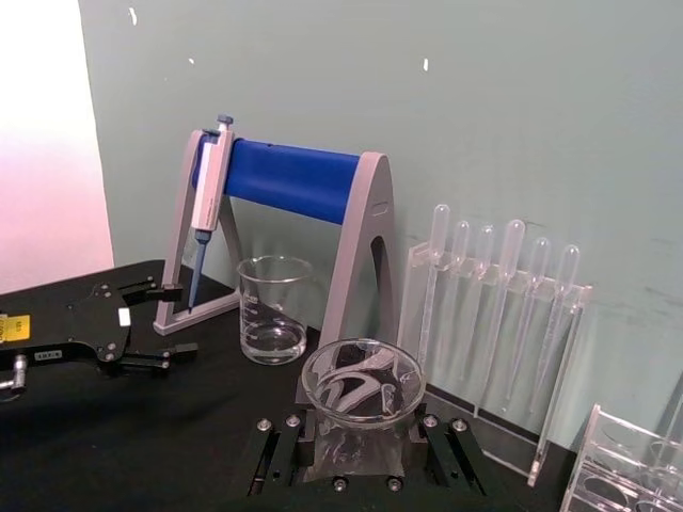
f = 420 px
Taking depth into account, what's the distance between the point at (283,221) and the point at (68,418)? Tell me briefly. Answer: I'd say 13.8in.
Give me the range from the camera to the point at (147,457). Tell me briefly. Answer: It's roughly 14.8in from the lens.
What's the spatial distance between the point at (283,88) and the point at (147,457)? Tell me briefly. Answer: Around 17.9in.
